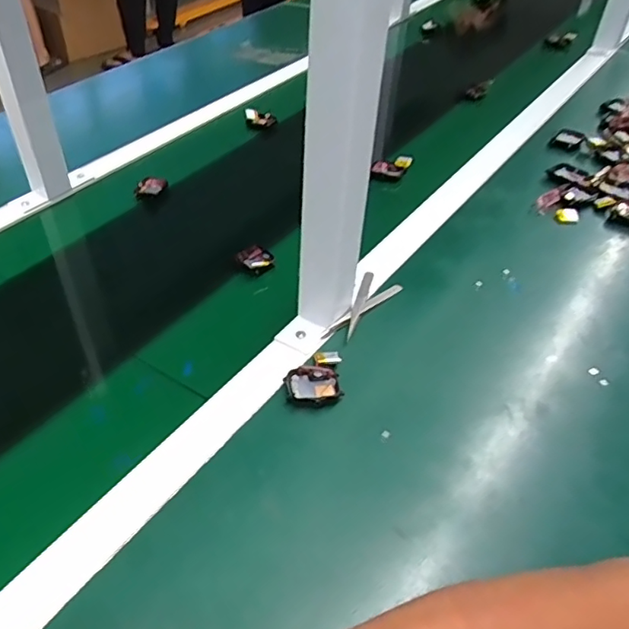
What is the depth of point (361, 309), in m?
0.558
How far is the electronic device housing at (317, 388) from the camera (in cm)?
49.2
